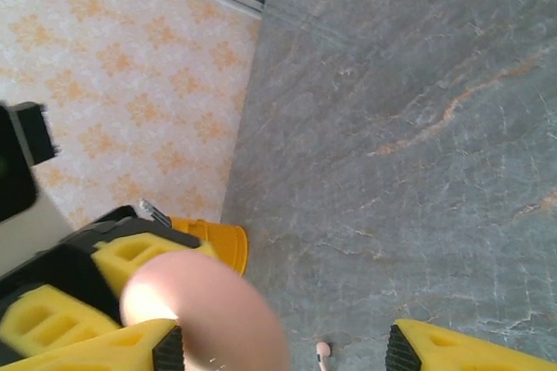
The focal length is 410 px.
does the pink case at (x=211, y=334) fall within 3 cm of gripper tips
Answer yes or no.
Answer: Yes
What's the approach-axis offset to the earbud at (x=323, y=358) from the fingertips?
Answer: 22.1 cm
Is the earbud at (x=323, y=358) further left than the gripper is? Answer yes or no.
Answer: No
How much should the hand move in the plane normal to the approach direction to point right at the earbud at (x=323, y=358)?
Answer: Right: 3.9 cm and down: 26.2 cm
